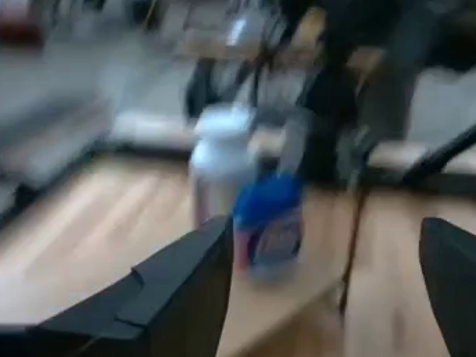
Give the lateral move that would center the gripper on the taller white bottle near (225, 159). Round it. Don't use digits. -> Left: seven centimetres.
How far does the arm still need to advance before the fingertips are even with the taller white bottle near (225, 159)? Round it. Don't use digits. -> Twenty-eight centimetres.
